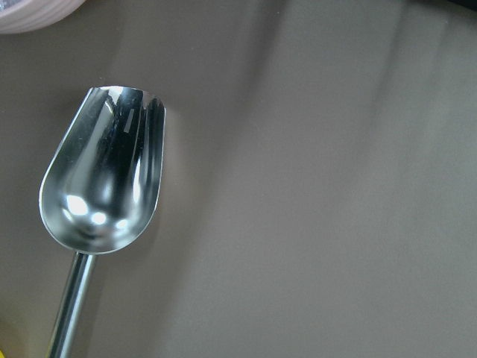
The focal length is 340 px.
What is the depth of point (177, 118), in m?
0.315
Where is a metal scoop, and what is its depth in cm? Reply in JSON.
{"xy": [100, 189], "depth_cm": 29.6}
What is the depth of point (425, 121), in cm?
30.5
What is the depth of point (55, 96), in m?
0.319
